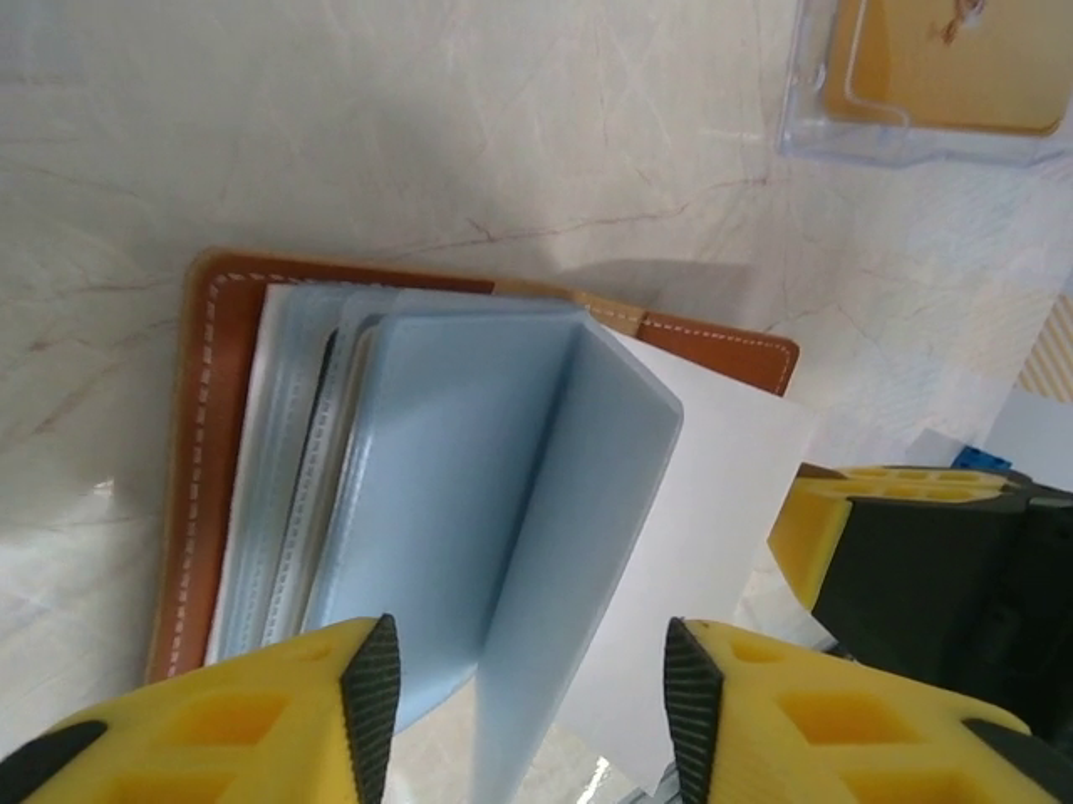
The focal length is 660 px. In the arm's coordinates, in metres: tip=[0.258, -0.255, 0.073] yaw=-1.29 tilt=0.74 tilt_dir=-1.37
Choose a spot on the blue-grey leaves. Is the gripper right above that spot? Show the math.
Blue-grey leaves: pixel (445, 503)
Going straight down, the gripper lands at: (386, 525)
Offset right in the image ~ 0.013 m
Offset up in the image ~ -0.002 m
Image right, in the arm's axes = (cos(yaw), sin(yaw)) = (cos(-1.29), sin(-1.29)) = (0.277, -0.961)
Image up, in the arm's axes = (-sin(yaw), cos(yaw)) = (0.961, 0.277)
Move = offset right * image right + offset up * image up = 0.013 * (0.277, -0.961) + (-0.002) * (0.961, 0.277) = (0.002, -0.013) m
Target = tip + move = (0.258, -0.255) + (0.002, -0.013) = (0.260, -0.268) m
Length of the move = sqrt(0.002**2 + (-0.013)**2) = 0.013 m
Lined up (within 0.02 m)? 0.013 < 0.02, so yes
